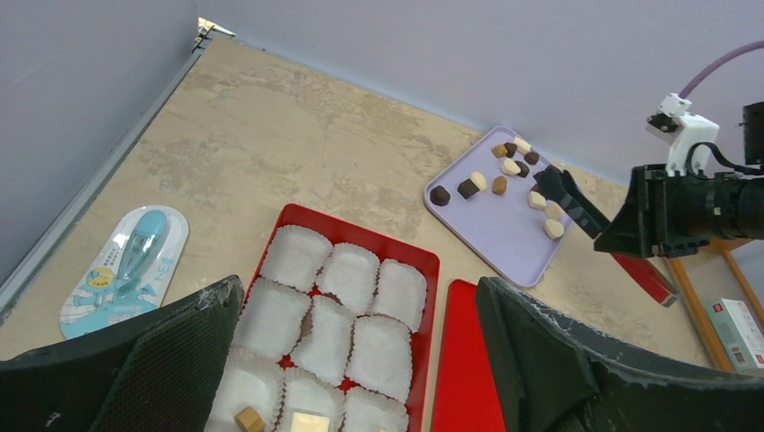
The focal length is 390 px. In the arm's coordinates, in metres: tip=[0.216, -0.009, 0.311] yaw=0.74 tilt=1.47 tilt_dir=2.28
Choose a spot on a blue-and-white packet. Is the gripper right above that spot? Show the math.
Blue-and-white packet: at (126, 265)
Spot straight below the gripper: (284, 413)
Offset right in the image ≈ -0.180 m
Offset up in the image ≈ 0.126 m
Image right, in the arm's axes = (cos(yaw), sin(yaw)) = (cos(0.74), sin(0.74)) = (0.738, 0.674)
Image up, in the arm's axes = (-sin(yaw), cos(yaw)) = (-0.674, 0.738)
Move = offset right × image right + offset up × image up = -0.180 × (0.738, 0.674) + 0.126 × (-0.674, 0.738) = (-0.218, -0.028) m
New position = tip + move = (0.216, -0.009) + (-0.218, -0.028) = (-0.002, -0.037) m
Distance to move = √((-0.218)² + (-0.028)²) = 0.220 m
Lined up (within 0.02 m)? 0.220 ≥ 0.02, so no
